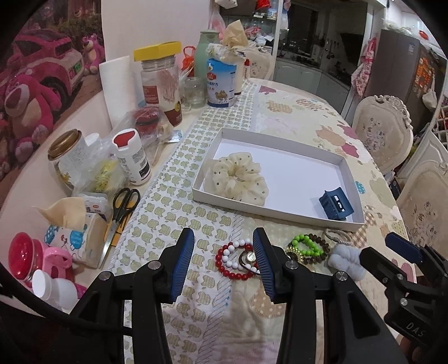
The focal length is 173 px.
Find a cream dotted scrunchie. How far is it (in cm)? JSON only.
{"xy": [237, 179], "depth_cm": 31.1}
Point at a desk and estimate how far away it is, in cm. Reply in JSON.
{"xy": [302, 112], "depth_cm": 59.9}
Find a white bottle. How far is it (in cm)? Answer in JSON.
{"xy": [130, 158], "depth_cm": 27.3}
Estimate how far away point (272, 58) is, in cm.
119.4
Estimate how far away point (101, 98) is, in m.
0.308
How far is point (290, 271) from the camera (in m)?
0.071
